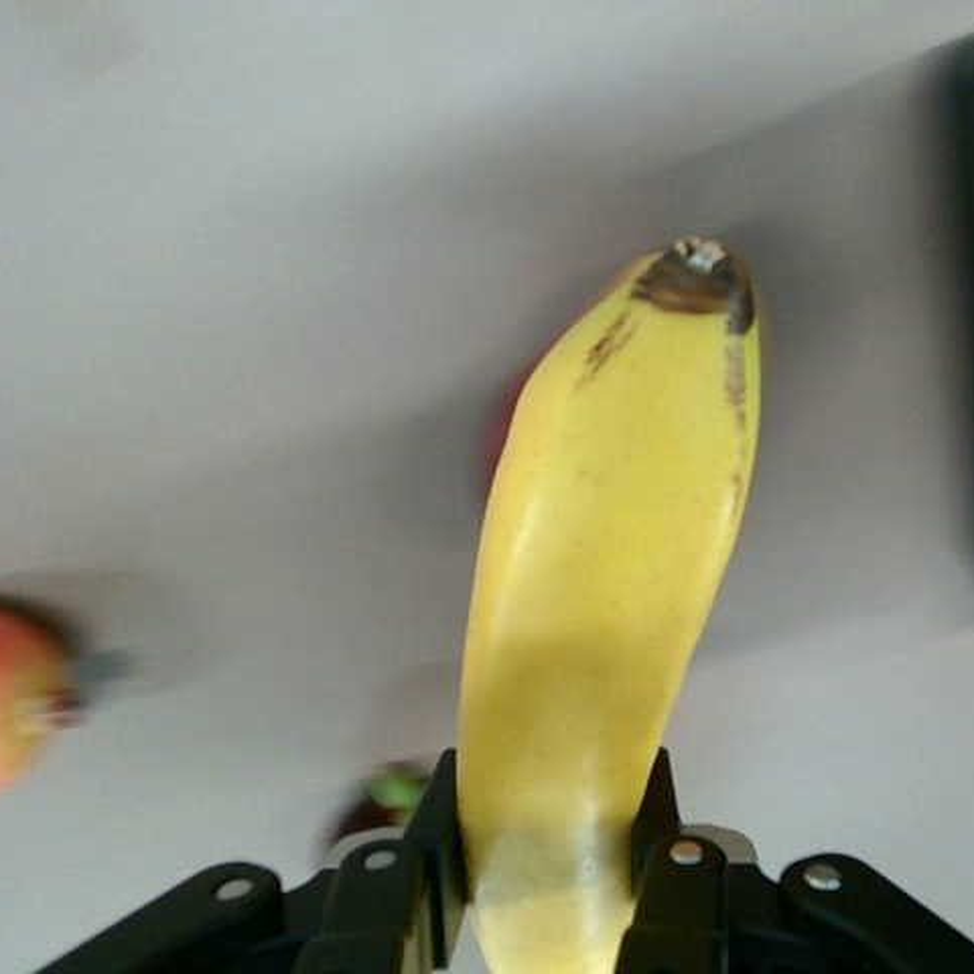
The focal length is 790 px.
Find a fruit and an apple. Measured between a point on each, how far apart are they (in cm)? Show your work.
Fruit: pixel (619, 492), depth ≈ 11.0 cm
Apple: pixel (11, 664), depth ≈ 30.7 cm
Difference across the image ≈ 24.5 cm
Depth difference = 30.7 − 11.0 = 19.7 cm
Straight-line distance = √(difference across the image² + depth difference²) = √(24.5² + 19.7²) = 31.4 cm
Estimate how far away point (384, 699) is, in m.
0.380
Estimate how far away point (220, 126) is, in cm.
25.2
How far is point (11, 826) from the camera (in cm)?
41.4
